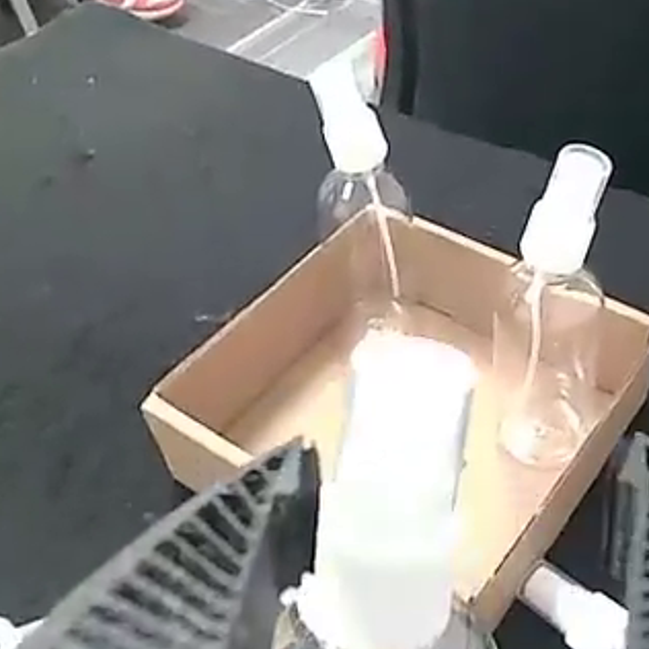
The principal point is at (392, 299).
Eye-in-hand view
Q: Using a camera-centered coordinate system with x right, y down, z forward, where is the bottle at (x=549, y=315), in centimetres?
A: (5.6, 0.4, 33.1)
